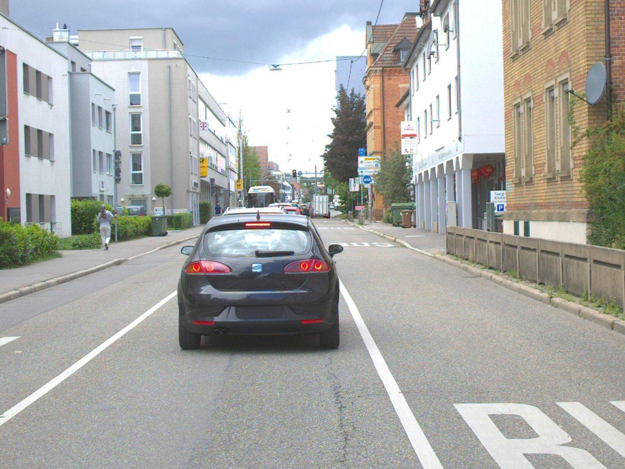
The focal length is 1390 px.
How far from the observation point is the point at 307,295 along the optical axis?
1396cm

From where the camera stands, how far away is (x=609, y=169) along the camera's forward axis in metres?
26.8

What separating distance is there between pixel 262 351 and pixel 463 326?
366cm

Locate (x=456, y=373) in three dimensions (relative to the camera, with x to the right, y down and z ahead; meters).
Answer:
(1.34, 1.28, 12.92)

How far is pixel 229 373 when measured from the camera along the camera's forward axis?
42.1 ft

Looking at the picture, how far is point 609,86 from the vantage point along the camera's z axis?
89.5 ft

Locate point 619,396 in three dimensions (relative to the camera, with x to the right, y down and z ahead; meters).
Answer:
(2.50, 1.31, 11.35)

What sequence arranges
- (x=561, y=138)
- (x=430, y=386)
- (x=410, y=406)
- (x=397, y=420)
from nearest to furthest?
(x=397, y=420), (x=410, y=406), (x=430, y=386), (x=561, y=138)

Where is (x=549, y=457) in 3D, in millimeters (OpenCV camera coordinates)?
(1486, 1386, 8732)

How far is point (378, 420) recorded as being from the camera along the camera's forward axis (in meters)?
10.1

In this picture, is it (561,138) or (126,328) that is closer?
(126,328)

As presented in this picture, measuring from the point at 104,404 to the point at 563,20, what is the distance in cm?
2327

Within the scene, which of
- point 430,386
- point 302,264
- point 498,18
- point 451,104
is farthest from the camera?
point 451,104

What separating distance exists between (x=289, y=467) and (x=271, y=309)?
228 inches

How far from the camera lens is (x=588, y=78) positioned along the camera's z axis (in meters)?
29.0

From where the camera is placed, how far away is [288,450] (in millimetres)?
8835

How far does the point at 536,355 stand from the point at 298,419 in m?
4.94

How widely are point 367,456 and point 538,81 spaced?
27506 mm

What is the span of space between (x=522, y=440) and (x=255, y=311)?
501 centimetres

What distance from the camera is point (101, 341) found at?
16.4 metres

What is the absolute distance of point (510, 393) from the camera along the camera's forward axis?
37.8 ft

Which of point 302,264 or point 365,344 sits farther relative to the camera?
point 365,344

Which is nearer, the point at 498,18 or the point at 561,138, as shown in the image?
the point at 561,138
